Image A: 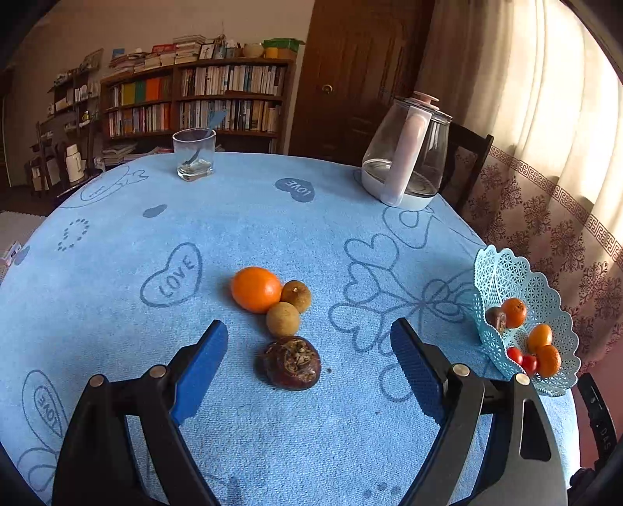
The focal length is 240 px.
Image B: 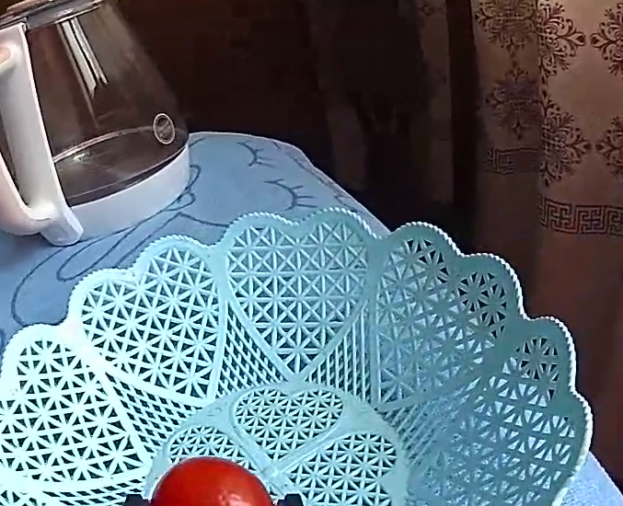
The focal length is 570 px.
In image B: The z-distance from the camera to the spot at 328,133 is 125.1 centimetres.
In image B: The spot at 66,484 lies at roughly 18.9 centimetres from the camera.
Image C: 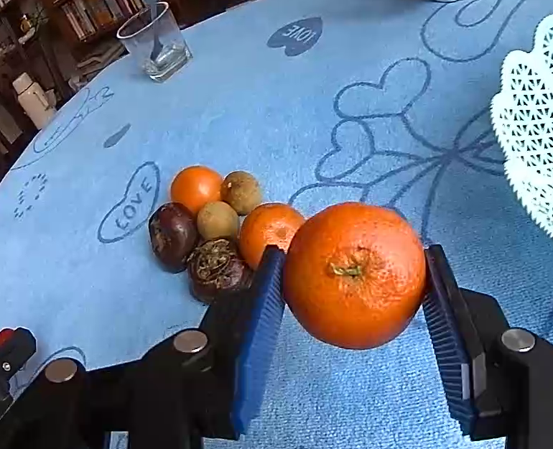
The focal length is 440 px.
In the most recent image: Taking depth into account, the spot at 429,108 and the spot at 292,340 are 17.4 centimetres apart.
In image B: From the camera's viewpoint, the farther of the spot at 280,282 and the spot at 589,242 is the spot at 589,242.
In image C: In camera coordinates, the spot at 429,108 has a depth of 27.4 centimetres.
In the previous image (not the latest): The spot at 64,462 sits 19.8 centimetres from the camera.
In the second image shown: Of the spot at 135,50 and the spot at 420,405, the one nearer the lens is the spot at 420,405.
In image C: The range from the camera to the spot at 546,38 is 19.5 centimetres.
